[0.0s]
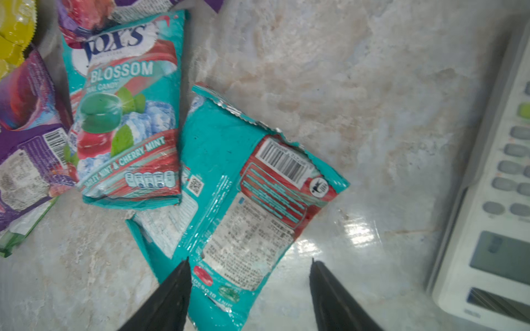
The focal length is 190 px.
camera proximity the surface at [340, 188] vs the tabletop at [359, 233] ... surface at [340, 188]
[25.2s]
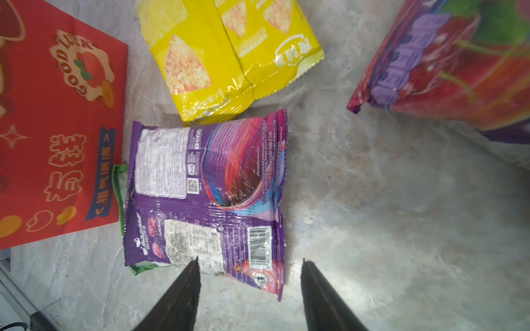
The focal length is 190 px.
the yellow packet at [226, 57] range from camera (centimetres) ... 14.3
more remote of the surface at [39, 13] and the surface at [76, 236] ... surface at [76, 236]
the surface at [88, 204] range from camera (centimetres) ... 20.1
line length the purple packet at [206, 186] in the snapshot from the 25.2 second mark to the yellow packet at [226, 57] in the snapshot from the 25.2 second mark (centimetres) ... 9.5
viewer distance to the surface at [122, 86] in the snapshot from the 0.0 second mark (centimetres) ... 14.7
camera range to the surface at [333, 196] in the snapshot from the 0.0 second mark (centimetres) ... 12.2
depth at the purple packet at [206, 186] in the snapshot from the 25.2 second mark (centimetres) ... 14.4
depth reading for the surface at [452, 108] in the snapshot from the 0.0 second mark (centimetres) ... 12.2
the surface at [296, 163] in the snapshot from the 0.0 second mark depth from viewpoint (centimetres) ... 12.2
